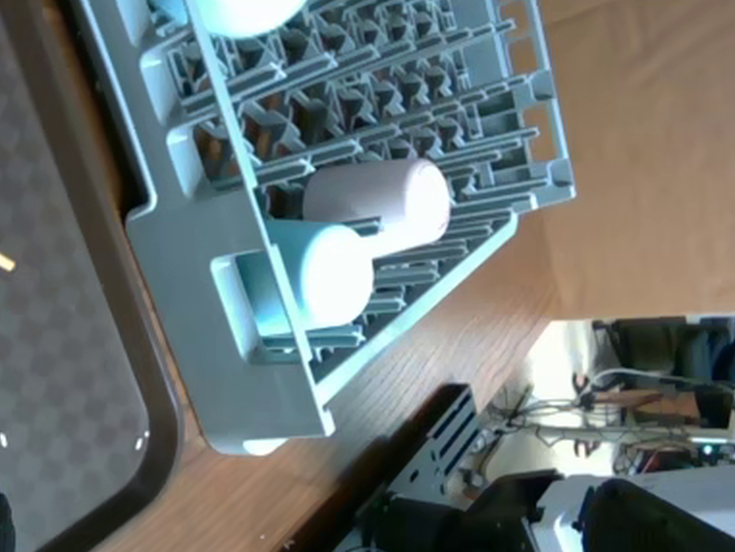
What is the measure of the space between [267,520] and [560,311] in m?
0.632

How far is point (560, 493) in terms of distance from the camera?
422 mm

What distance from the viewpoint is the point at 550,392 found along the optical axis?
3006 millimetres

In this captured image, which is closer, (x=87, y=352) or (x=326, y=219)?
(x=87, y=352)

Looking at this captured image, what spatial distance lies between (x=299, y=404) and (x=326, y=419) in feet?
0.055

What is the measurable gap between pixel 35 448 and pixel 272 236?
0.551 ft

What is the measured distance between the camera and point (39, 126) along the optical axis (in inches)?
12.34

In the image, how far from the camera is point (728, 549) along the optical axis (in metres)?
0.072

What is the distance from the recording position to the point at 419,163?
1.395 feet

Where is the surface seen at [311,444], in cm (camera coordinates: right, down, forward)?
(-4.4, 12.9, 47.6)

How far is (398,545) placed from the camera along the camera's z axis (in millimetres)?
471

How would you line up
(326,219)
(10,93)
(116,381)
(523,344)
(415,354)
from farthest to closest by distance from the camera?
(523,344)
(415,354)
(326,219)
(116,381)
(10,93)

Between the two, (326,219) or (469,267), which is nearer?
(326,219)

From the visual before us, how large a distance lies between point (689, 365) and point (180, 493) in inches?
127.83

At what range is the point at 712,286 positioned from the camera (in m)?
0.834

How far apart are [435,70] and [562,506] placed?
43.0 cm

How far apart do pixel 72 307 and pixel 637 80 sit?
72.1 centimetres

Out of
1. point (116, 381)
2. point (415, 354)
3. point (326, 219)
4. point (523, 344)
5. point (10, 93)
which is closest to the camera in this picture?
point (10, 93)

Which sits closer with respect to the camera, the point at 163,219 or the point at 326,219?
the point at 163,219

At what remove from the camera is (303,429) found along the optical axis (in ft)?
1.127

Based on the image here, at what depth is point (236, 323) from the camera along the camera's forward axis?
342 mm

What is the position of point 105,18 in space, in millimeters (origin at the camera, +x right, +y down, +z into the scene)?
(-132, -130, 304)

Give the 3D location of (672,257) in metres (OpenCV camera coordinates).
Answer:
(0.383, -0.022, 0.846)
